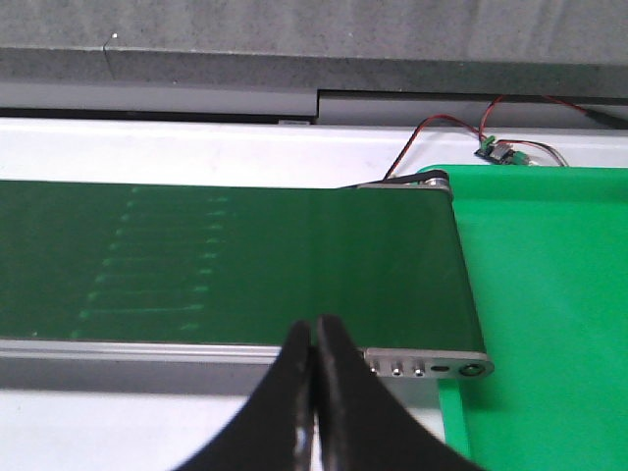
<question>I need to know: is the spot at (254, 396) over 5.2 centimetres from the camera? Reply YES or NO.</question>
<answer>YES.</answer>
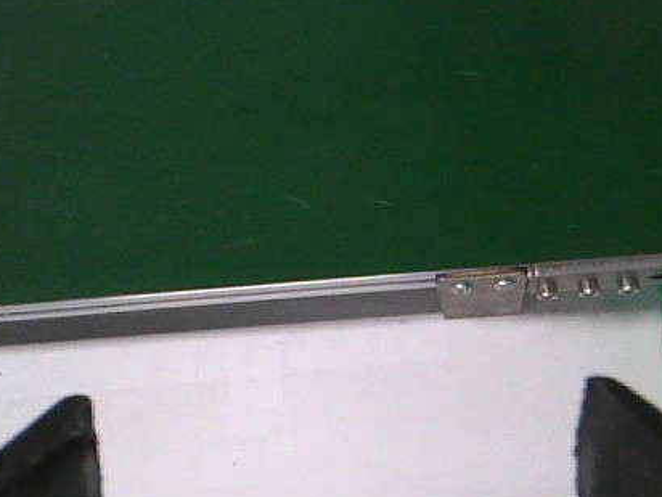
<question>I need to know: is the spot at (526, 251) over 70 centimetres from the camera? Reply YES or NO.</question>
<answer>NO.</answer>
